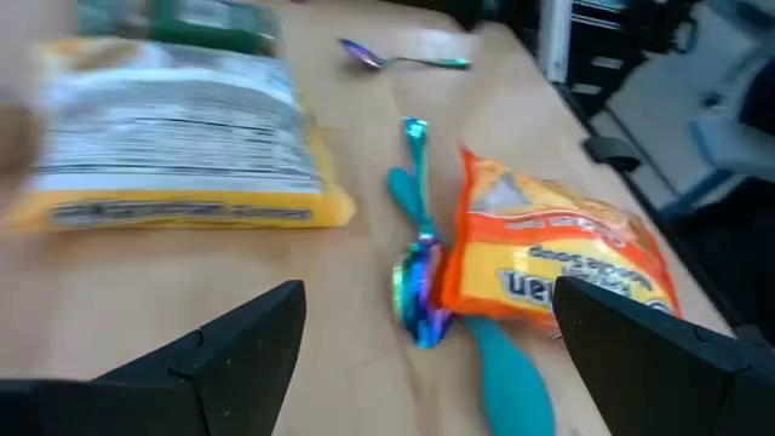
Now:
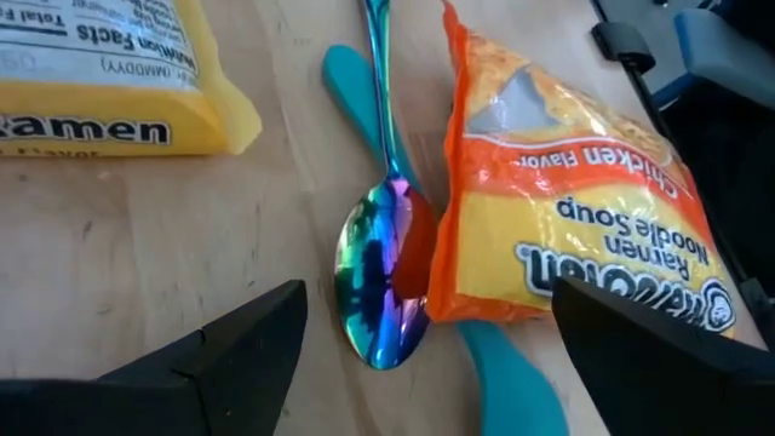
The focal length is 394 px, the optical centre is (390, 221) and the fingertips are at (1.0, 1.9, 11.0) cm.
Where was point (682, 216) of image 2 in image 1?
[628, 258]
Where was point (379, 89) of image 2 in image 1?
[418, 189]
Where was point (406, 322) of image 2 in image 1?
[436, 319]
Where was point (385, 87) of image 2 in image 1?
[423, 188]
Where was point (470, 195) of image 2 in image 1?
[470, 244]
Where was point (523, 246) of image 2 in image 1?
[503, 271]
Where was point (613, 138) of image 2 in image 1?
[572, 210]
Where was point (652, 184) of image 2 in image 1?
[601, 238]
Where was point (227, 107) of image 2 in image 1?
[339, 202]
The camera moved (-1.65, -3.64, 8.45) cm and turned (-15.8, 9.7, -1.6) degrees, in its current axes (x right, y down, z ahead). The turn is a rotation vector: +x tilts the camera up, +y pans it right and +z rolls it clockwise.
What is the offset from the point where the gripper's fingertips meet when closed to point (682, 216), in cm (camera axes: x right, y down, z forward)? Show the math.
Match in image 1: (628, 258)
Lens distortion: small
Corrected for the turn = (628, 258) rotated by (15.8, -9.7, 1.6) degrees = (547, 155)
Disparity in x = 547 − 682 = -135 px
Pixels from centre = 547 − 390 = 157 px
Depth = (focal length × move right − pixels from centre × move ahead) / disparity = (394 × (-1.65) − 157 × 8.45) / (-135) = (-650.1 − 1326.65) / (-135) = -1976.75 / (-135) = 14.6 cm
Right of the camera = (x − centre x) × depth / focal length = (682 − 390) × 14.6 / 394 = 10.8 cm
Down from the camera = (y − centre y) × depth / focal length = (216 − 221) × 14.6 / 394 = -0.2 cm
Offset = (right, down, depth) − fingertips = (10.8, -0.2, 14.6) − (1.0, 1.9, 11.0) = (9.8, -2.1, 3.6) cm
Is that point where the fingertips would close? no
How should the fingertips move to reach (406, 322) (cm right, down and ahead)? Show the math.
Match in image 1: (436, 319)
Lens distortion: small
Corrected for the turn = (436, 319) rotated by (15.8, -9.7, 1.6) degrees = (367, 208)
Disparity in y = 208 − 322 = -114 px
Pixels from centre = 208 − 221 = -13 px
Depth = (focal length × move down − pixels from centre × move ahead) / disparity = (394 × (-3.64) − (-13) × 8.45) / (-114) = (-1434.16 − (-109.85)) / (-114) = -1324.31 / (-114) = 11.6 cm
Right of the camera = (x − centre x) × depth / focal length = (406 − 390) × 11.6 / 394 = 0.5 cm
Down from the camera = (y − centre y) × depth / focal length = (322 − 221) × 11.6 / 394 = 3.0 cm
Offset = (right, down, depth) − fingertips = (0.5, 3.0, 11.6) − (1.0, 1.9, 11.0) = (-0.5, 1.1, 0.6) cm
Is that point where the fingertips would close? maybe
